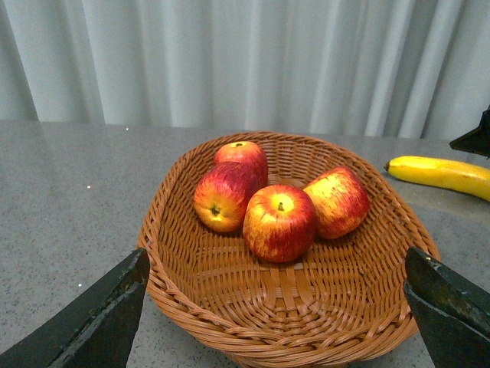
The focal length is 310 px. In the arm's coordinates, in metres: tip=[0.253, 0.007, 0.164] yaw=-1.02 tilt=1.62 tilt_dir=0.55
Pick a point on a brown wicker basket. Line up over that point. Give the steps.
Brown wicker basket: at (184, 306)
Where the gripper would land: below the picture
Gap right in the picture ≈ -0.042 m
Gap up in the picture ≈ 0.049 m
Picture right, in the arm's axes = (cos(yaw), sin(yaw)) = (cos(-1.02), sin(-1.02)) = (0.523, -0.852)
Picture up, in the arm's axes = (-sin(yaw), cos(yaw)) = (0.852, 0.523)
Move = gap right × picture right + gap up × picture up = -0.042 × (0.523, -0.852) + 0.049 × (0.852, 0.523) = (0.020, 0.061) m
New position = tip + move = (0.253, 0.007) + (0.020, 0.061) = (0.273, 0.068) m
Distance to move = √(0.020² + 0.061²) = 0.064 m
Lined up before the move (within 0.02 m)? 0.064 ≥ 0.02, so no
